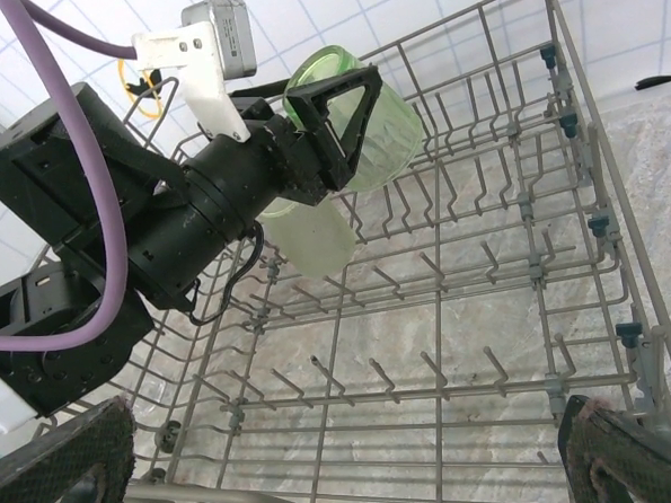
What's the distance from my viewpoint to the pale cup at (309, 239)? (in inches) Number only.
17.5
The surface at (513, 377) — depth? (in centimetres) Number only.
37.1
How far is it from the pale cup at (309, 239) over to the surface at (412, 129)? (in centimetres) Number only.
16.0
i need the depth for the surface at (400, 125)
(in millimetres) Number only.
335
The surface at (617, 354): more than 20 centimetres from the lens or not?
yes
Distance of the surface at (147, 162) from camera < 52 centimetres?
yes
